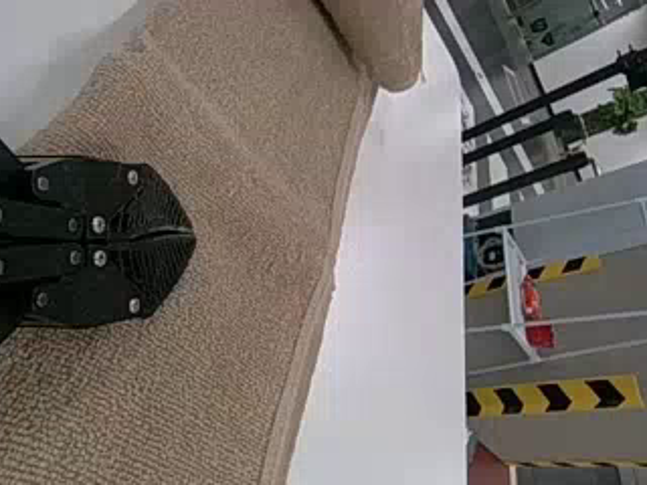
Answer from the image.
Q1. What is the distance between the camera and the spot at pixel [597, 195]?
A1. 2.31 m

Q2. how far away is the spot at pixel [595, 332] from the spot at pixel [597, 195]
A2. 0.81 m

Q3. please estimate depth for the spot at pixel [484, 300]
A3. 2.36 m

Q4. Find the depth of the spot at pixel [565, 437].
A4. 2.09 m

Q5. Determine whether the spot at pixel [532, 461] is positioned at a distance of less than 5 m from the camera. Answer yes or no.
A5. yes

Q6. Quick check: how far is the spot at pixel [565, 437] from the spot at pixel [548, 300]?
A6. 0.66 m

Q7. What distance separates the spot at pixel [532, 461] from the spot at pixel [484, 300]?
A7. 0.96 m

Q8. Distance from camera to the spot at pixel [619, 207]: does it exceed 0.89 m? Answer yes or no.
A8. yes

